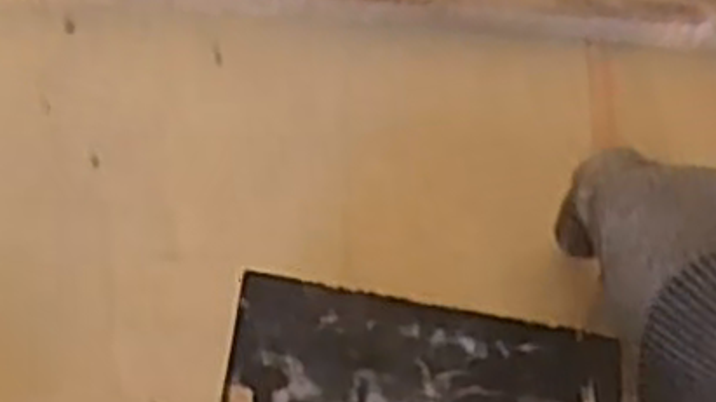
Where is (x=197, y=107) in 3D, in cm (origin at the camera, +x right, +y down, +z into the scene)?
(-6.6, -3.9, 50.7)

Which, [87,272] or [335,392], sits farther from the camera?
[87,272]

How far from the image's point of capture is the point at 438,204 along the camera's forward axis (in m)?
0.493

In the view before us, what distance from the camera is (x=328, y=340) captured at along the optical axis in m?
0.363

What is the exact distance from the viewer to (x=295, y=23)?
525 millimetres

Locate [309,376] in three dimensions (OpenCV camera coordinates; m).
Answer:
(-0.014, 0.051, 0.357)

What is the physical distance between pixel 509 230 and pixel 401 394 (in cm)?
14.8

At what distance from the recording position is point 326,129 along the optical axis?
1.662 feet

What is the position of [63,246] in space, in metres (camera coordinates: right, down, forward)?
(-0.112, 0.017, 0.461)

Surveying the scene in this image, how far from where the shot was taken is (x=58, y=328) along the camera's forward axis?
44.3 centimetres

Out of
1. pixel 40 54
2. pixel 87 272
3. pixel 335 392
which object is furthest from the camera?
pixel 40 54

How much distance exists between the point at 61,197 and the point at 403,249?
135 millimetres

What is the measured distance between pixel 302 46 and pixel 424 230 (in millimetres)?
98

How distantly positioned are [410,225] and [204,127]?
0.093 metres

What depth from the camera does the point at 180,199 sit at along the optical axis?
1.585 feet

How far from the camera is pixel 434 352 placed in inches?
14.41

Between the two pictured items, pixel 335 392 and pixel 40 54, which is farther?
pixel 40 54

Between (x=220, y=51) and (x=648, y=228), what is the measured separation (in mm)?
205

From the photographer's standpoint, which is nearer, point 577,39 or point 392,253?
point 392,253

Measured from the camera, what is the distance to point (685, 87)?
0.553m

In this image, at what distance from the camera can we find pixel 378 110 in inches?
20.16

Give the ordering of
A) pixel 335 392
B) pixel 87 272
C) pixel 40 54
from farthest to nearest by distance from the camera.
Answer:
pixel 40 54
pixel 87 272
pixel 335 392
